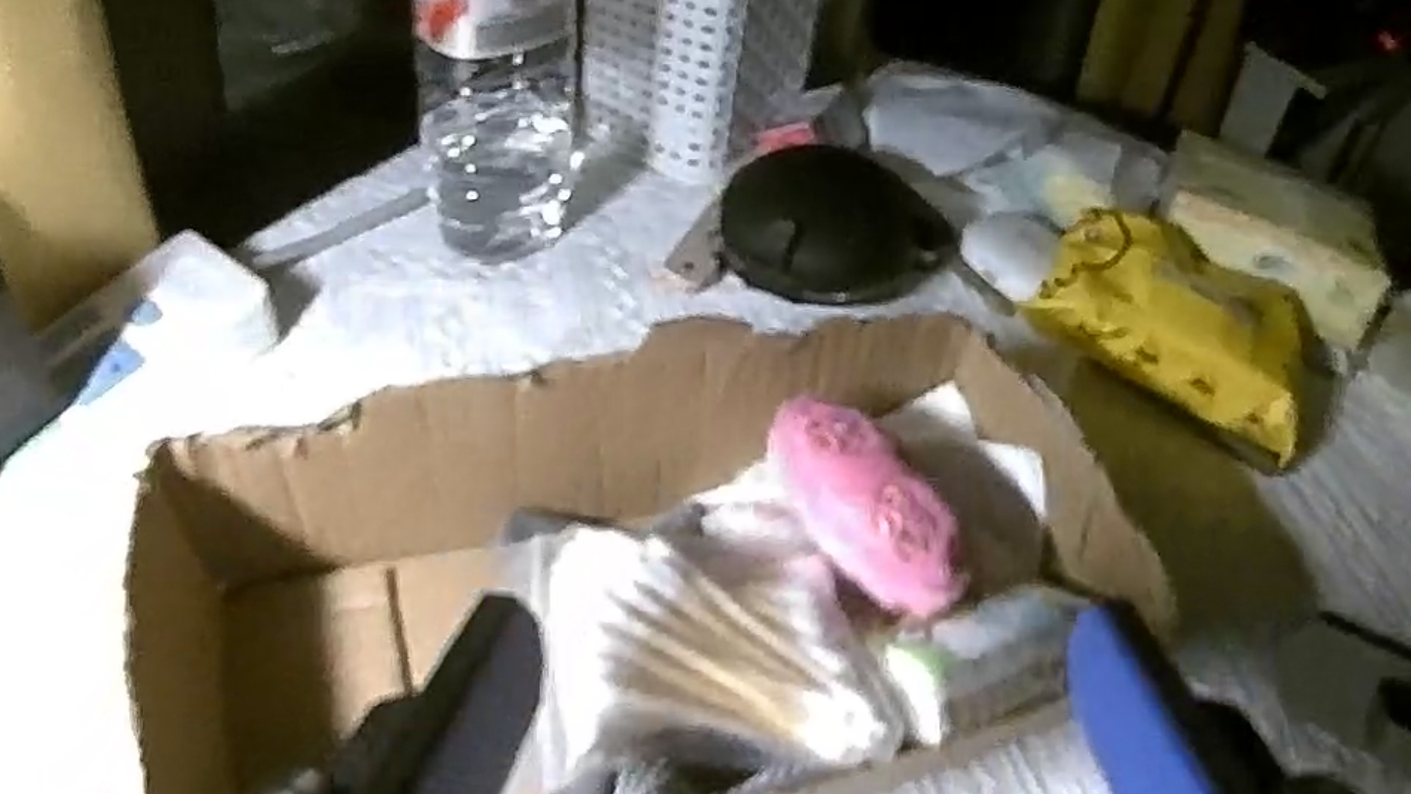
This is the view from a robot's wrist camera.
What's nearer the camera in this picture, the pink plush toy at (873, 522) or the white perforated basket at (699, 48)?
Answer: pink plush toy
In three-dimensional space, how far apart are the pink plush toy at (873, 522) and the torn brown cardboard box at (284, 494) (inches)? Digits only.
Answer: 6.6
Quick check: width of the pink plush toy at (873, 522) (inches)? Digits only.
Answer: 1.3
What's the camera's distance to the torn brown cardboard box at (284, 494) (inches)? Digits only.
Answer: 9.1
